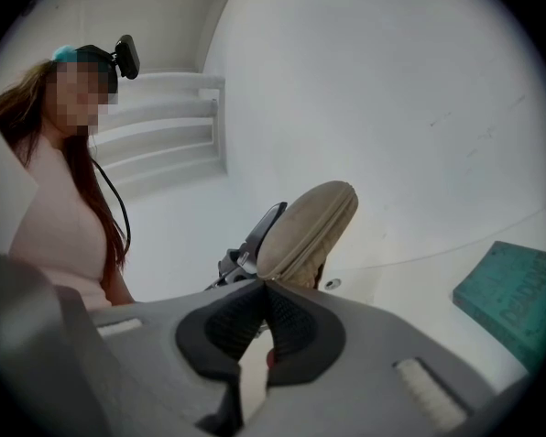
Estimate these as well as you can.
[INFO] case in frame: yes
